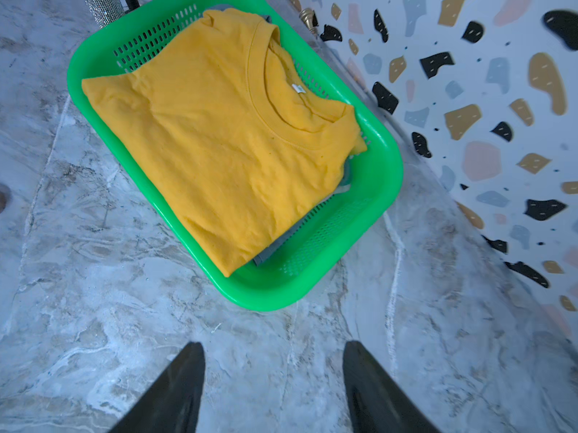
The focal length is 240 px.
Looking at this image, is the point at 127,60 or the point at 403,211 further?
the point at 403,211

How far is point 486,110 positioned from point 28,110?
2.136ft

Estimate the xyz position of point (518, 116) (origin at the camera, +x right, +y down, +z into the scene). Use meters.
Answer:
(0.280, -0.114, 0.314)

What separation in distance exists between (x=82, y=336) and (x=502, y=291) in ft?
1.969

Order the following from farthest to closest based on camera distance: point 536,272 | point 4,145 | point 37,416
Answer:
point 536,272 → point 4,145 → point 37,416

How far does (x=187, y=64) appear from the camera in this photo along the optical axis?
0.977 ft

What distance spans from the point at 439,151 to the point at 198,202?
15.56 inches

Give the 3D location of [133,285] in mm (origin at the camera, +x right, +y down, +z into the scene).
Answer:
(-208, 85, 313)

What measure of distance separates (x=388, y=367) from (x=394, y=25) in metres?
0.457

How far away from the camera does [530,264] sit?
40.2cm

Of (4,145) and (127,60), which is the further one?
(4,145)

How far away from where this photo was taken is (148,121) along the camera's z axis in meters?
0.261

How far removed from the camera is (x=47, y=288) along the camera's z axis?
295 mm

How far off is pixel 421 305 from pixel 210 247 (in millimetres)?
318

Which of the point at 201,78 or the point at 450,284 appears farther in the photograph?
the point at 450,284

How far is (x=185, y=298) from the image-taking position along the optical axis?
0.320 meters

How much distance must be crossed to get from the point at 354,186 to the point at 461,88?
0.185 metres

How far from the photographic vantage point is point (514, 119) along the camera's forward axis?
319 millimetres

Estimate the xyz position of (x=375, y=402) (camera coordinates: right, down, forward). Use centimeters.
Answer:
(2.4, 4.8, 6.9)

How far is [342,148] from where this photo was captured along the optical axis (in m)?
0.300

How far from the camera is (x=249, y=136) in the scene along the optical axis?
293mm

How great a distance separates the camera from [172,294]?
31.8cm

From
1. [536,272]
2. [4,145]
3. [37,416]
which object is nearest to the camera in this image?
[37,416]
